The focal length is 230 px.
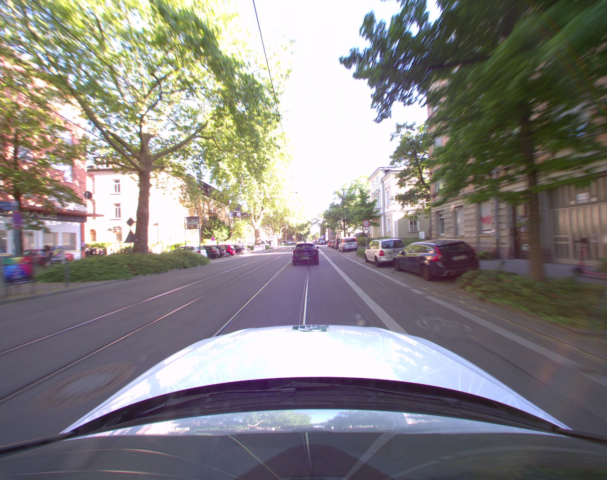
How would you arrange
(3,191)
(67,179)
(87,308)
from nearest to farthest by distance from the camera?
(87,308), (3,191), (67,179)

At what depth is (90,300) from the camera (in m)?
6.62

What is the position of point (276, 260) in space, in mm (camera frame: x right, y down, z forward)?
(-2536, 1777, 18535)

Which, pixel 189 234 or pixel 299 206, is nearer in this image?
pixel 189 234

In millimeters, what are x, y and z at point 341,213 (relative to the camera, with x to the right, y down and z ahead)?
(5052, -3727, 33735)

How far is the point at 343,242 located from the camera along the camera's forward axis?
2860 centimetres

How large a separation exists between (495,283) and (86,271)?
49.7 ft

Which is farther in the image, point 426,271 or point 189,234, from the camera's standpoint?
point 189,234

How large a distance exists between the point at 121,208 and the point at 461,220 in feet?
140

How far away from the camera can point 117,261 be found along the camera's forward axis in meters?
11.3

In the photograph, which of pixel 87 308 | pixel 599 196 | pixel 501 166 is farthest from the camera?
pixel 599 196

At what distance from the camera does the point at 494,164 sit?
5.51 m

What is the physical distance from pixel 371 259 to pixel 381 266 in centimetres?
167

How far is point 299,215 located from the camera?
7545 cm

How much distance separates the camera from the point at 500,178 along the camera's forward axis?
5.92 m

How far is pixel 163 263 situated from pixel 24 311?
799 cm

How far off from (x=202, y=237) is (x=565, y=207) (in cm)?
4979

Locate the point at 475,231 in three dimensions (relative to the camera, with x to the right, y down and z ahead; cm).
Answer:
(1099, -43, 1483)

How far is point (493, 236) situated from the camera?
527 inches

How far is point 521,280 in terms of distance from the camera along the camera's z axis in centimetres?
546

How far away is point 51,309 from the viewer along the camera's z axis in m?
5.82

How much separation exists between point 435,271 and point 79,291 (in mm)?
12670

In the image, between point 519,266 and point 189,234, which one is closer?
point 519,266
